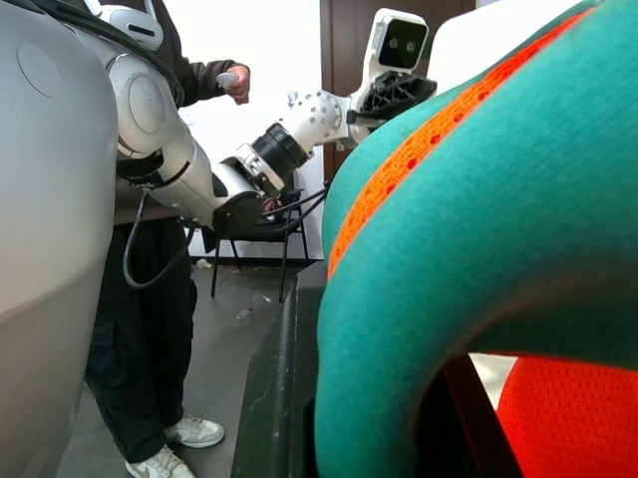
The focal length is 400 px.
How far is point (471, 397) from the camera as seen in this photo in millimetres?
66

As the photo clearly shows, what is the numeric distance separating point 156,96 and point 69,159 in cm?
13.2

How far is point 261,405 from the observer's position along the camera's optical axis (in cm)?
6.1

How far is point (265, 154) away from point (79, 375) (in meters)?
0.276

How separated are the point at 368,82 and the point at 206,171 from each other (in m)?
0.181

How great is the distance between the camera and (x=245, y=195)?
0.412 meters

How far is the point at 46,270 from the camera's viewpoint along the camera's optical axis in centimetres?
17.0

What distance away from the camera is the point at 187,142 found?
33.9 cm

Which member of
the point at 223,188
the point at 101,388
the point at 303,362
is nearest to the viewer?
the point at 303,362

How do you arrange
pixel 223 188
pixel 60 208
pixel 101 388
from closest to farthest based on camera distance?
pixel 60 208, pixel 223 188, pixel 101 388

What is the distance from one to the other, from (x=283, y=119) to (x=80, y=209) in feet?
0.895

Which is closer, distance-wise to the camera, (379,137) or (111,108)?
(379,137)

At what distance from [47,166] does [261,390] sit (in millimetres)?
161

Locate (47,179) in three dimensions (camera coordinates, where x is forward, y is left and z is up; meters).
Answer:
(0.169, 0.115, 0.025)

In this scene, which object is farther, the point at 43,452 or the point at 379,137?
the point at 43,452

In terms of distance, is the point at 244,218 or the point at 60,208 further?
the point at 244,218

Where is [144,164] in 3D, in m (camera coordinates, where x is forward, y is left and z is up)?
(0.319, 0.138, 0.060)

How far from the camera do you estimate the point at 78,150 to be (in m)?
0.186

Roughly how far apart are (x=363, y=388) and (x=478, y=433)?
2.3 cm

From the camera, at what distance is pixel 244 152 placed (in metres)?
0.422

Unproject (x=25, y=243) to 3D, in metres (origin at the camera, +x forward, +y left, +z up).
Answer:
(0.160, 0.118, -0.002)

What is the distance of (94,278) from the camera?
203 mm

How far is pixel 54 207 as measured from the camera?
173mm
